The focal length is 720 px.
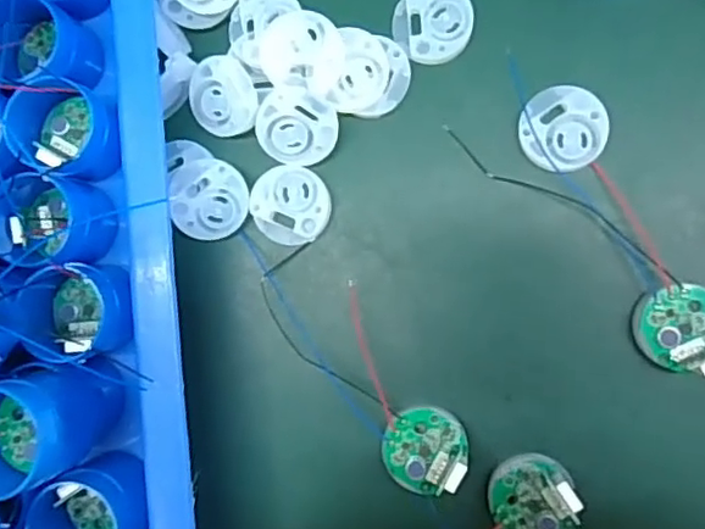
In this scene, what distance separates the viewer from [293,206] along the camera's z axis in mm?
237

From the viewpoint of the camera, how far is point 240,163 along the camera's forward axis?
0.775ft

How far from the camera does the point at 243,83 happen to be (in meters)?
0.229

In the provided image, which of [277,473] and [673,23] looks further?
[277,473]

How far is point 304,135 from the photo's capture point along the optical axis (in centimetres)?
23.1

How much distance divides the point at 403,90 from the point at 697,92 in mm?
90

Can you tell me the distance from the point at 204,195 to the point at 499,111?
9.9 cm

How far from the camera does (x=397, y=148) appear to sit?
0.234 metres

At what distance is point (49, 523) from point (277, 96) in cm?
15.0

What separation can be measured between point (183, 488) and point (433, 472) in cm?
7.4

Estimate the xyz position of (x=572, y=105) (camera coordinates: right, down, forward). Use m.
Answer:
(0.068, -0.049, 0.223)

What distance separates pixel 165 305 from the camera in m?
0.211

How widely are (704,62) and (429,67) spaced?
0.084m

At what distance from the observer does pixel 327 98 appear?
22.8 centimetres

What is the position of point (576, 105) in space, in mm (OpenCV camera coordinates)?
(69, -49, 222)

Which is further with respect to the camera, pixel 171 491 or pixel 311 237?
pixel 311 237

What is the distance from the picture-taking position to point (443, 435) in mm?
225

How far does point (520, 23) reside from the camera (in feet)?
0.760

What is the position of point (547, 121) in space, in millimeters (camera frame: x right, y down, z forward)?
(60, -45, 223)

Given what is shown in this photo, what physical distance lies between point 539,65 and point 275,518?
0.172 meters
